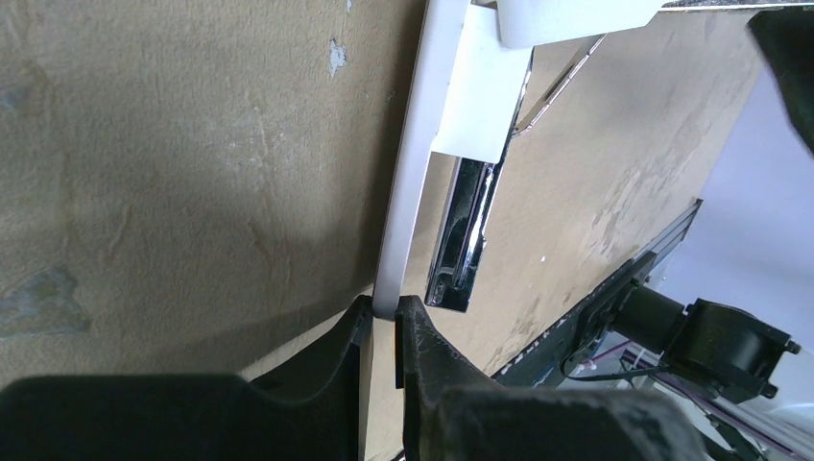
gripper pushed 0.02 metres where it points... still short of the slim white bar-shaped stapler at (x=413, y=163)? no
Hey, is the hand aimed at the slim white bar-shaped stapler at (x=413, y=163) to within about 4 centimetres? no
